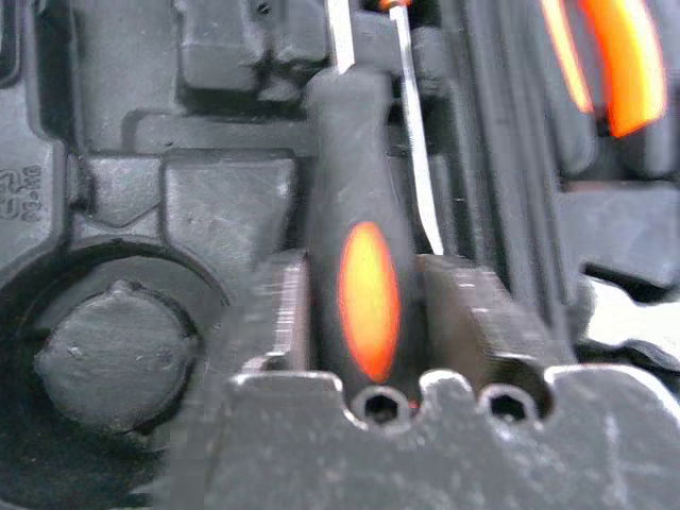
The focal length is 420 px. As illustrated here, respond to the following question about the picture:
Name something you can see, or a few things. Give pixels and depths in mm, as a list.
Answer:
- screwdriver (361, 266): 85 mm

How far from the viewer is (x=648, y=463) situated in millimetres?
41

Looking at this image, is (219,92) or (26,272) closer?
(26,272)

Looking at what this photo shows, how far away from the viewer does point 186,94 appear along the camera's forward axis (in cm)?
11.8

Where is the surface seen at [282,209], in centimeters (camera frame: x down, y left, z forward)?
(-1.0, 1.5, 11.0)

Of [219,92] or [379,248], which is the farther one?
[219,92]

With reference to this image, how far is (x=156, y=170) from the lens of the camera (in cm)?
11.0

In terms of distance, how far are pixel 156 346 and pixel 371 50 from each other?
10.3 cm

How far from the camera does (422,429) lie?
0.046 m

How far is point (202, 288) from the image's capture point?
0.108 m

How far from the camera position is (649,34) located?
14.5cm

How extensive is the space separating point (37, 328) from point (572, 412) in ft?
0.355

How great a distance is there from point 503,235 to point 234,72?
9.0 cm

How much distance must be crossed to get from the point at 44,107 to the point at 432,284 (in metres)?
0.104

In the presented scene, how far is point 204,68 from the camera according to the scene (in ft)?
0.381

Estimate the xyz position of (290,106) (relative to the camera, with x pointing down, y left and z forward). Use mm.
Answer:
(-42, 14, 125)

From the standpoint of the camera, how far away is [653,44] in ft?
0.486
